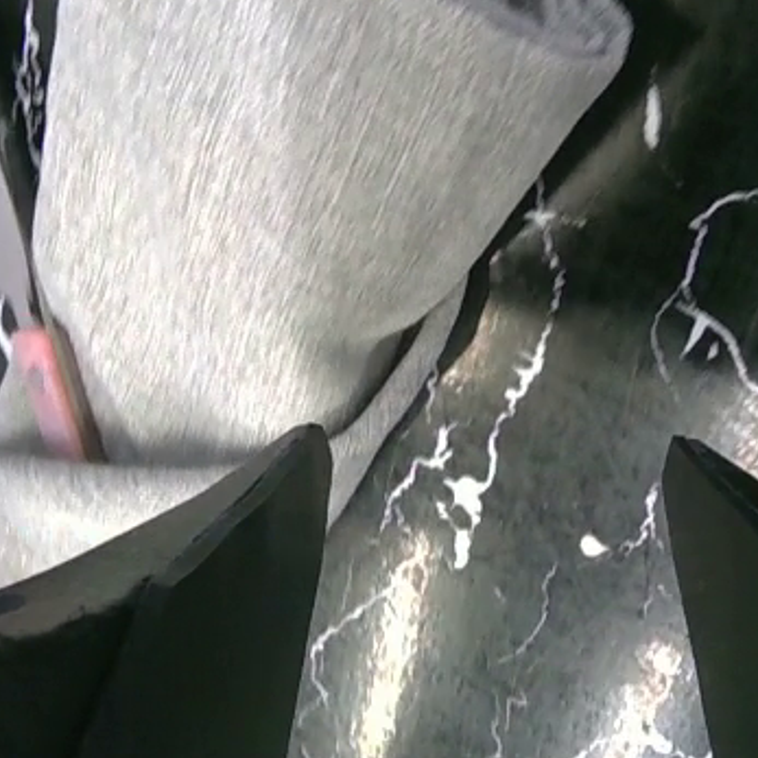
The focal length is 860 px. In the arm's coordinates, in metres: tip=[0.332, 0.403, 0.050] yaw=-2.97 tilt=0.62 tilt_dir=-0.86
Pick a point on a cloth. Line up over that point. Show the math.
Cloth: at (337, 38)
Where the gripper would land: (550, 378)
Error right in the picture ≈ -0.020 m
Error up in the picture ≈ 0.068 m
Picture right, in the arm's axes = (cos(yaw), sin(yaw)) = (cos(-2.97), sin(-2.97)) = (-0.985, -0.171)
Picture up, in the arm's axes = (-sin(yaw), cos(yaw)) = (0.171, -0.985)
Move = error right × picture right + error up × picture up = -0.020 × (-0.985, -0.171) + 0.068 × (0.171, -0.985) = (0.031, -0.064) m
Target = tip + move = (0.332, 0.403) + (0.031, -0.064) = (0.363, 0.339) m
Length of the move = √(0.031² + (-0.064)²) = 0.071 m
Lined up already (within 0.02 m)? 0.071 ≥ 0.02, so no
